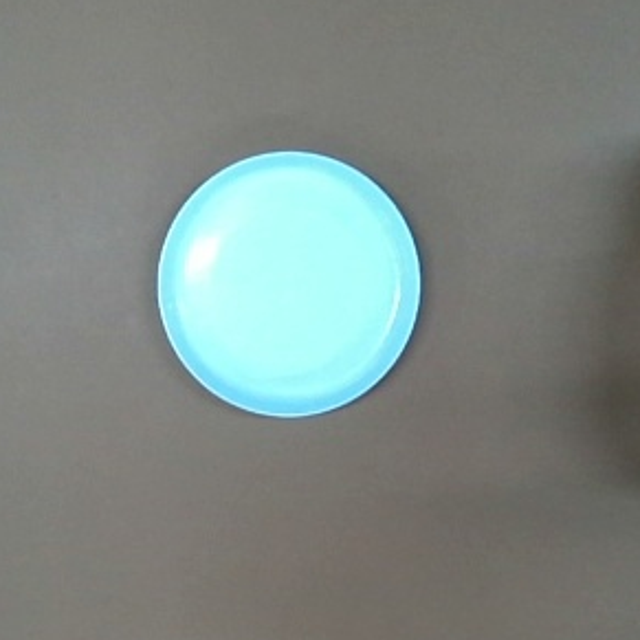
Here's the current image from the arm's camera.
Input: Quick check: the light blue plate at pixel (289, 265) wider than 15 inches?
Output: No
